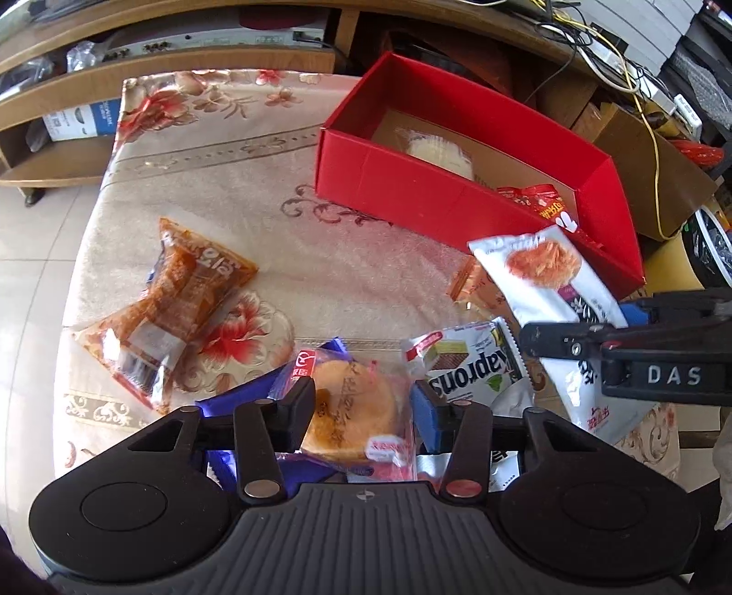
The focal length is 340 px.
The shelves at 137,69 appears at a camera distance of 27.2 cm.
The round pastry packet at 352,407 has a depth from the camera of 13.0 cm.
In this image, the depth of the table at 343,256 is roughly 24.7 cm.
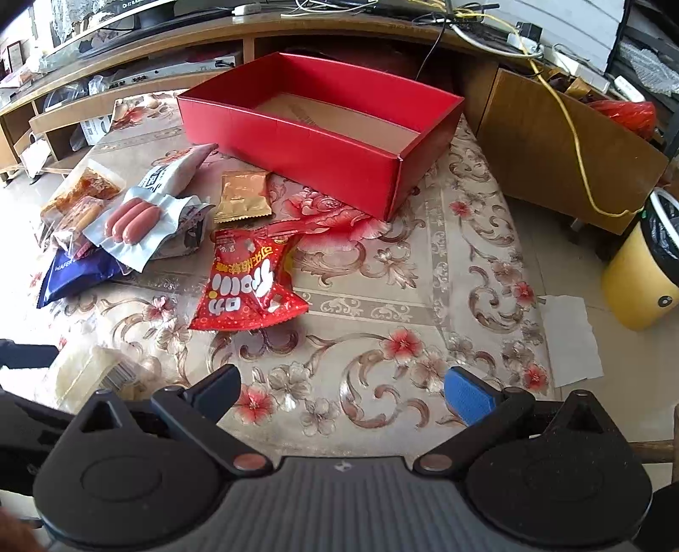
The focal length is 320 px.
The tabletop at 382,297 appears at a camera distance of 23.0 cm.
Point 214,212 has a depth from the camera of 26.7 cm.
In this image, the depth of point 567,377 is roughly 46.8 cm.
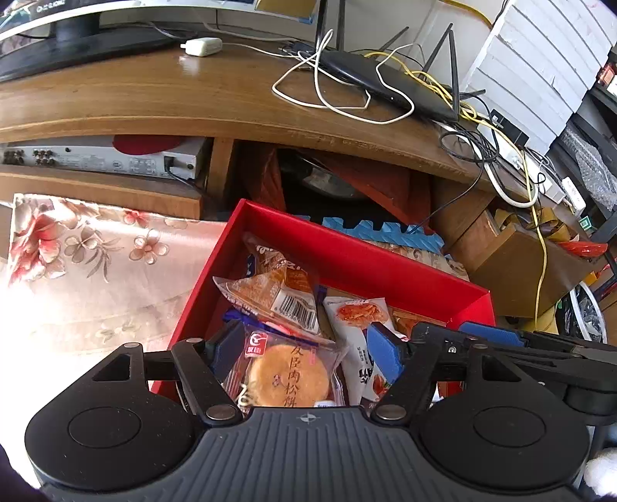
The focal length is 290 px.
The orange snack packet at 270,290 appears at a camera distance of 19.3 cm.
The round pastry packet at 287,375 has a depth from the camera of 17.4 cm.
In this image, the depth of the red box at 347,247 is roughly 26.8 cm.
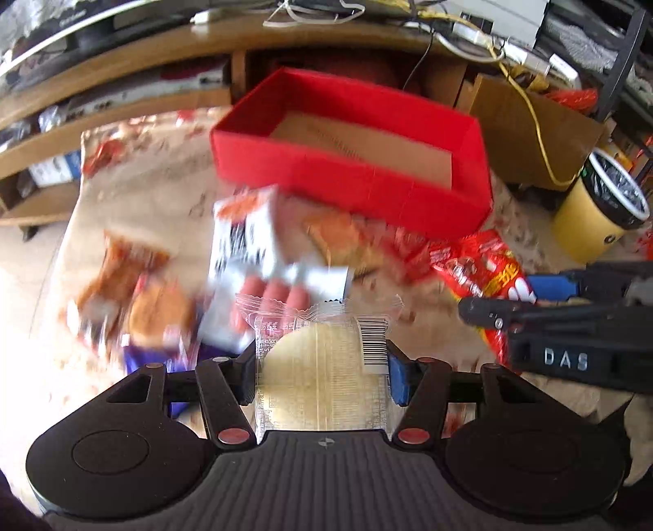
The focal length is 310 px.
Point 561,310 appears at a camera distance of 9.5 cm.
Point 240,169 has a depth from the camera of 29.8 cm.
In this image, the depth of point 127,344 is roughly 18.8 cm.
